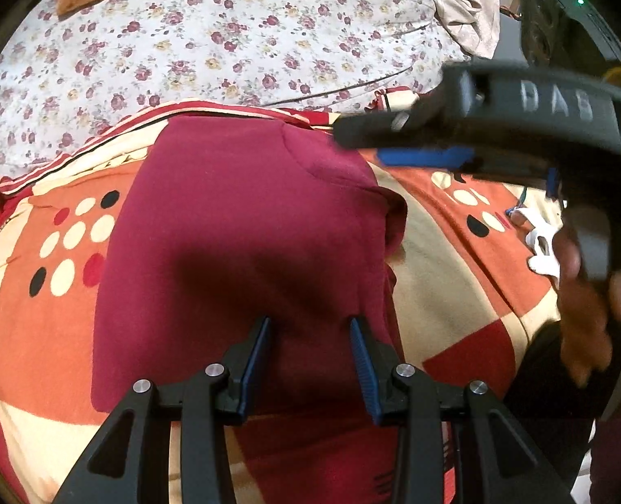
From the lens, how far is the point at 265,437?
4.40 inches

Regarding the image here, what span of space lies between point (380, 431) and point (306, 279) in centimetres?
10.5

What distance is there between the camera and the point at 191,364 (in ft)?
0.325

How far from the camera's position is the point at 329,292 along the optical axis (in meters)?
0.127

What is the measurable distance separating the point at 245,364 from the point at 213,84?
0.413 meters

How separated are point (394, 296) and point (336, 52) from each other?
47.8cm

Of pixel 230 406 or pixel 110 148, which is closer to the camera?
pixel 230 406

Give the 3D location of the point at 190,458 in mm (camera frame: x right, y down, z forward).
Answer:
(-29, 48, 39)

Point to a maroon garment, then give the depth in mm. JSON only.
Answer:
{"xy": [240, 246], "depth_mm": 126}

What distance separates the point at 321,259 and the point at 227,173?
87mm

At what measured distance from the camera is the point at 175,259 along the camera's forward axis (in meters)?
0.117

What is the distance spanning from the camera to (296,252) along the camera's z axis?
0.428 ft

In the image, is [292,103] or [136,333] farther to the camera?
[292,103]

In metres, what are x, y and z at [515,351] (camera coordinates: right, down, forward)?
(0.211, 0.101, 0.178)

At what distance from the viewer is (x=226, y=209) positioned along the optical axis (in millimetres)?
138

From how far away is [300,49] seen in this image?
354 mm

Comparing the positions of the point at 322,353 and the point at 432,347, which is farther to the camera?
the point at 432,347

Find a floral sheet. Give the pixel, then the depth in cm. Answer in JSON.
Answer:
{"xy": [215, 55], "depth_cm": 29.5}

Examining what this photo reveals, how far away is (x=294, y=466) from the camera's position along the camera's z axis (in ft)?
0.331
